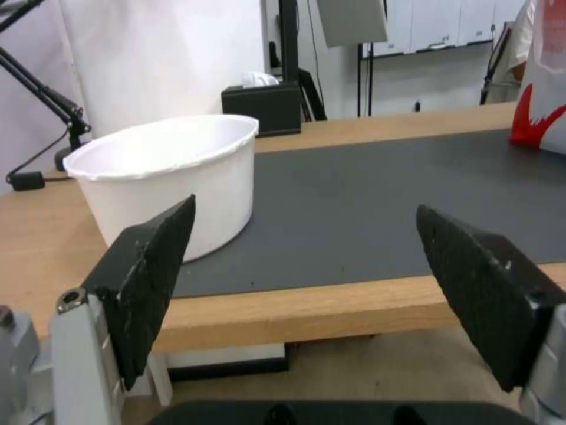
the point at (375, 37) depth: 1778 millimeters
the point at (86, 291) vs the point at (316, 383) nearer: the point at (86, 291)
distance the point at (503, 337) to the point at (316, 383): 1158 millimeters
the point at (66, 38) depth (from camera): 771 millimeters
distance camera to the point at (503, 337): 80 millimeters
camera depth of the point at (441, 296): 255 millimeters
